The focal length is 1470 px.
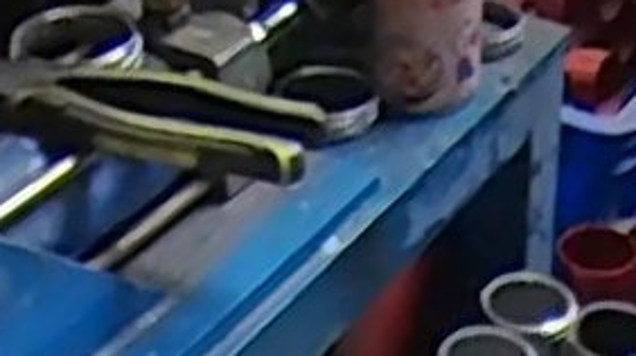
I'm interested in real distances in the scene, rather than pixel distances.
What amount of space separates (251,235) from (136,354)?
9.9 centimetres

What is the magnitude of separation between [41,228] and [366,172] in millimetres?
199

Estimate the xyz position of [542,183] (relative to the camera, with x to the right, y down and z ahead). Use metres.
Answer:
(0.147, 0.004, 0.954)

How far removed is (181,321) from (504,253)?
350 millimetres

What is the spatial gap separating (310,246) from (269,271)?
0.089ft

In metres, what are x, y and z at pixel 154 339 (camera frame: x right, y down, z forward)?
(-0.072, 0.071, 0.660)

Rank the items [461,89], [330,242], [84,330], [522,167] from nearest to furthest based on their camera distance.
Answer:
[84,330] → [330,242] → [461,89] → [522,167]

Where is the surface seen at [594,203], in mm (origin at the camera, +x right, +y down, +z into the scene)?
(193, 18, 1018)

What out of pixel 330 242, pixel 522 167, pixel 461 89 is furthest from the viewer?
pixel 522 167

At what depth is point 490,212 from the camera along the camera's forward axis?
0.955 m

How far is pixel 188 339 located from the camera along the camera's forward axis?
26.17 inches

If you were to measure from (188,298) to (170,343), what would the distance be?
0.103 feet

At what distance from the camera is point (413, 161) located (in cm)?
79.1

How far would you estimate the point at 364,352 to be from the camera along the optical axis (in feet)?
3.406

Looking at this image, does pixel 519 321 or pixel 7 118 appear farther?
pixel 519 321

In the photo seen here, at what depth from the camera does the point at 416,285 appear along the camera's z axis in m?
1.025

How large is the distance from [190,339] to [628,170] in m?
0.457

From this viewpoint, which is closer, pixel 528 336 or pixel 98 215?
pixel 98 215

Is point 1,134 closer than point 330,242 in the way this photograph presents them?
Yes

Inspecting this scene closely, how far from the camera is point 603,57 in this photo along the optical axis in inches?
42.03

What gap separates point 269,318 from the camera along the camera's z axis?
693mm

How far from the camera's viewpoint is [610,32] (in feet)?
3.653

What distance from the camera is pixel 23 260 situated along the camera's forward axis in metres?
0.587
